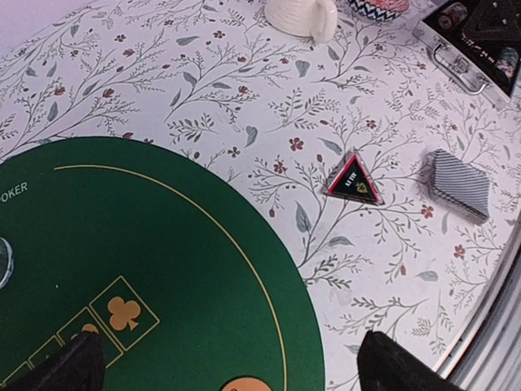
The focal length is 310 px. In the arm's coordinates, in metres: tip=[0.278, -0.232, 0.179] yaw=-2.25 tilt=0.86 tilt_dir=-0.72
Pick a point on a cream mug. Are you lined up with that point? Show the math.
Cream mug: at (301, 9)
Where the gripper would land if lowered vertically: (223, 334)
Error right in the image ≈ 0.098 m
Error up in the image ≈ 0.374 m
Image right, in the arm's axes = (cos(yaw), sin(yaw)) = (cos(-2.25), sin(-2.25)) = (-0.628, -0.778)
Image up, in the arm's axes = (-sin(yaw), cos(yaw)) = (0.778, -0.628)
Move = error right * image right + error up * image up = 0.098 * (-0.628, -0.778) + 0.374 * (0.778, -0.628) = (0.229, -0.311) m
Goal = tip + move = (0.278, -0.232) + (0.229, -0.311) = (0.507, -0.543) m
Length of the move = sqrt(0.229^2 + (-0.311)^2) = 0.386 m
Lined up (within 0.02 m)? 0.386 >= 0.02, so no
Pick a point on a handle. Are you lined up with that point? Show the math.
Handle: at (323, 28)
Where the gripper would land if lowered vertically: (223, 334)
Error right in the image ≈ 0.124 m
Error up in the image ≈ 0.346 m
Image right, in the arm's axes = (cos(yaw), sin(yaw)) = (cos(-2.25), sin(-2.25)) = (-0.628, -0.778)
Image up, in the arm's axes = (-sin(yaw), cos(yaw)) = (0.778, -0.628)
Move = error right * image right + error up * image up = 0.124 * (-0.628, -0.778) + 0.346 * (0.778, -0.628) = (0.191, -0.314) m
Goal = tip + move = (0.278, -0.232) + (0.191, -0.314) = (0.469, -0.546) m
Length of the move = sqrt(0.191^2 + (-0.314)^2) = 0.368 m
Lined up (within 0.02 m)? 0.368 >= 0.02, so no
